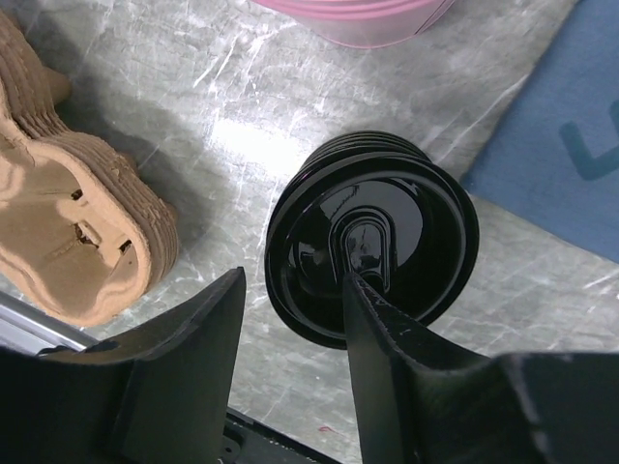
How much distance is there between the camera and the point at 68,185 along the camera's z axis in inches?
9.24

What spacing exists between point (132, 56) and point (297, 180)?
15.8 cm

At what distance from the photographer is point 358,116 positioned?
0.223 meters

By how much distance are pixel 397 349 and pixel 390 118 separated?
17.3cm

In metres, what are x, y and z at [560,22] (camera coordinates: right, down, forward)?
(0.126, -0.106, 0.187)

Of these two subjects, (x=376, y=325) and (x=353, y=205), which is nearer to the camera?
(x=376, y=325)

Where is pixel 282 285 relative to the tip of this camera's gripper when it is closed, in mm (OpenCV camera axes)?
(-4, 3, 6)

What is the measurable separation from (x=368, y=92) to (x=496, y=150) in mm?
79

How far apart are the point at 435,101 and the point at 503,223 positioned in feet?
0.283

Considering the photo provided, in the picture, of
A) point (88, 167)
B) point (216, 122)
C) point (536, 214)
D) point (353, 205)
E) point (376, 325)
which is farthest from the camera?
point (216, 122)

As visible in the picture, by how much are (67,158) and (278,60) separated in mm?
126

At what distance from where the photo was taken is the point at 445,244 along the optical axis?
6.28 inches

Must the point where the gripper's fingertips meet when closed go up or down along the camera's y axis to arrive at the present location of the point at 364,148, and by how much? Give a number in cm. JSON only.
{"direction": "up", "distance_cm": 5.1}

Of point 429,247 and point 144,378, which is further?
point 429,247

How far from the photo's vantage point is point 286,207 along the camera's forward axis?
0.142 metres

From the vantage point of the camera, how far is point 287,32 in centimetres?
21.3

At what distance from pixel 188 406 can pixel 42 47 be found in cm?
27.0

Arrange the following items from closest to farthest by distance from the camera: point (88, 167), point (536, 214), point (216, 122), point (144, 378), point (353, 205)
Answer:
1. point (144, 378)
2. point (353, 205)
3. point (88, 167)
4. point (536, 214)
5. point (216, 122)

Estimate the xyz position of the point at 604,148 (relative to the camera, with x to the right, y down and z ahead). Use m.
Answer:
(0.158, -0.046, 0.199)

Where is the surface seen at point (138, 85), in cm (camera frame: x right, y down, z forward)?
(-10.9, -9.6, 24.2)

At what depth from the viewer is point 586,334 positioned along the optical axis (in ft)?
0.820

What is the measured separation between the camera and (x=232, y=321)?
0.128 meters

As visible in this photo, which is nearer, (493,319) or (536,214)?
(536,214)

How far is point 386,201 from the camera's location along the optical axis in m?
0.154

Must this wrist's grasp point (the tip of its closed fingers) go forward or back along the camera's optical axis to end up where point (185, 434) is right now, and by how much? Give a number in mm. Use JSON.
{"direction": "back", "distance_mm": 68}

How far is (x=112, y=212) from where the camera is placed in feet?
0.655

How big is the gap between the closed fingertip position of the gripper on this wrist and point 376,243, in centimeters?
4.0
